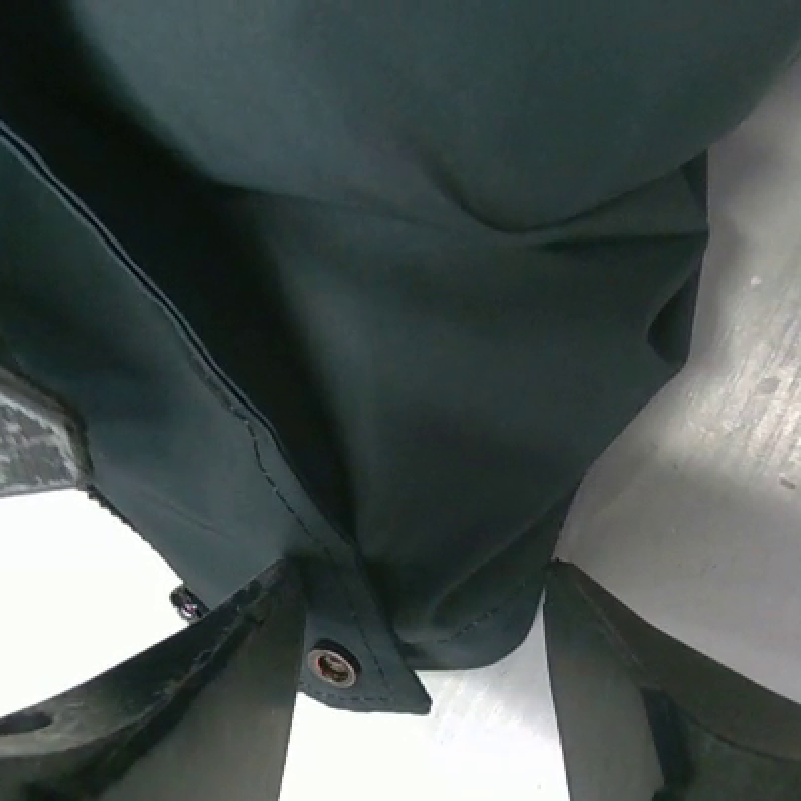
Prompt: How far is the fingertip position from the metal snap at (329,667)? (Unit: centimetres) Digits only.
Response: 2.6

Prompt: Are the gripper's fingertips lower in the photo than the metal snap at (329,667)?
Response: no

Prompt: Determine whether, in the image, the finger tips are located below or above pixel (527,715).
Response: above

